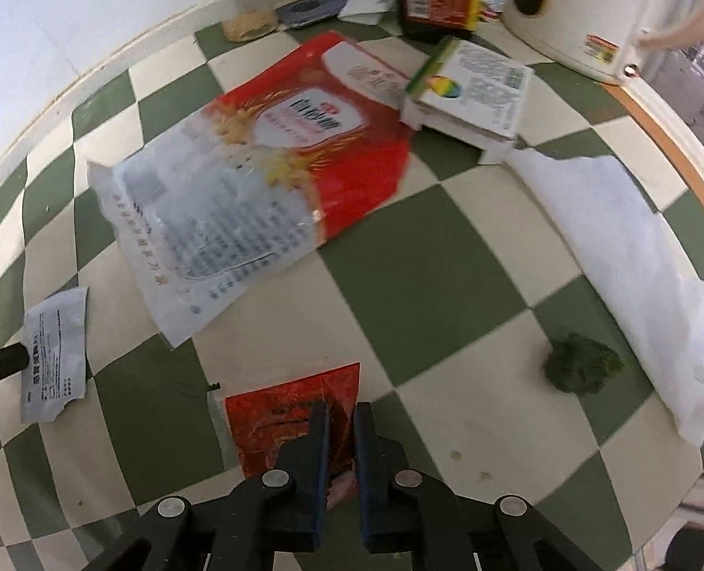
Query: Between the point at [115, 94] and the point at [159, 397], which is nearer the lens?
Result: The point at [159, 397].
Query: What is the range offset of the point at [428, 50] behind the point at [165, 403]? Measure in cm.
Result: 8.2 centimetres.
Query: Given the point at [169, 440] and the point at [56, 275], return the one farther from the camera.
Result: The point at [56, 275].
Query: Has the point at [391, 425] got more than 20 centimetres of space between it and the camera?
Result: No.
